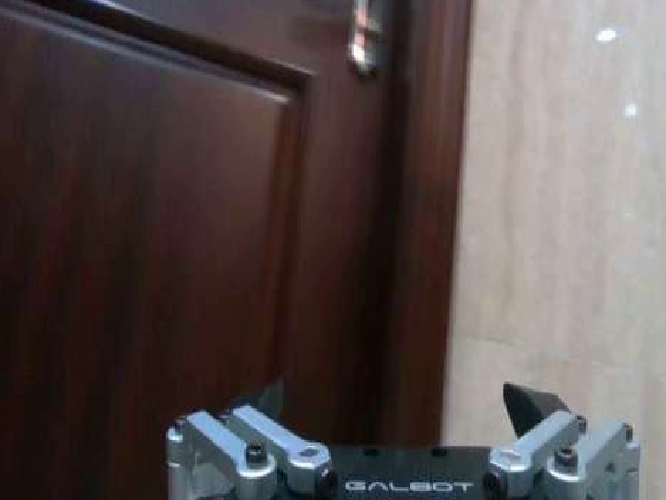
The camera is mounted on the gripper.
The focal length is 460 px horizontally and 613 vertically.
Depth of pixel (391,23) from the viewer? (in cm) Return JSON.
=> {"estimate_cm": 70}
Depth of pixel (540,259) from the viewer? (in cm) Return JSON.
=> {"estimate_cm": 62}
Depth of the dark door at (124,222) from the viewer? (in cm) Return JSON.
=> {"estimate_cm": 60}
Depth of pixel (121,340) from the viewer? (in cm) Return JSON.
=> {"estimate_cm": 59}
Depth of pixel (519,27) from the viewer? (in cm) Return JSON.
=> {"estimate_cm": 66}
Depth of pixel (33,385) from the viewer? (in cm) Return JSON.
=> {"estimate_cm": 56}
